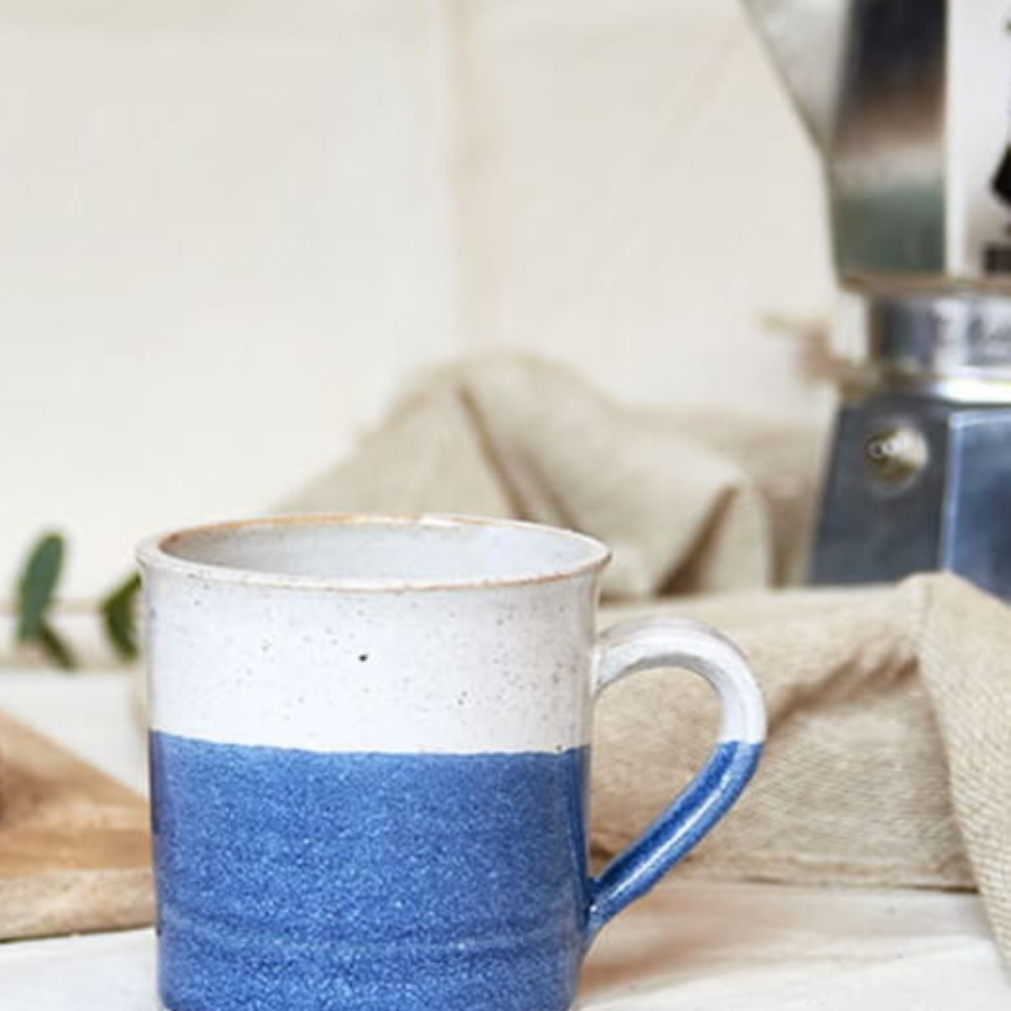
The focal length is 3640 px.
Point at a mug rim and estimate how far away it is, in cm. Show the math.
Pixel: (297, 580)
Edge pixels: (134, 552), (611, 552)
Size in the image = 611 - 134 = 477 px
Actual size ≈ 8.6 cm
Depth = focal length · actual size / size in the image = 3640 · 8.6 / 477 = 65.6 cm
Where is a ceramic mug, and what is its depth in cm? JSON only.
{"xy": [394, 777], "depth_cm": 63.8}
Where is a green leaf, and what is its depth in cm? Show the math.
Pixel: (39, 585)
Edge pixels: (24, 642), (53, 531)
Size in the image = √((53 - 24)² + (642 - 531)²) = 115 px
Actual size ≈ 3.1 cm
Depth = focal length · actual size / size in the image = 3640 · 3.1 / 115 = 98.1 cm
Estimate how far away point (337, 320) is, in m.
1.279
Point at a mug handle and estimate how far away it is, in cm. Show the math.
Pixel: (717, 769)
Edge pixels: (593, 936), (705, 626)
Size in the image = √((705 - 593)² + (936 - 626)²) = 330 px
Actual size ≈ 6.1 cm
Depth = focal length · actual size / size in the image = 3640 · 6.1 / 330 = 67.3 cm
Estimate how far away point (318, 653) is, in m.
0.635
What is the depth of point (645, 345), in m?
1.269
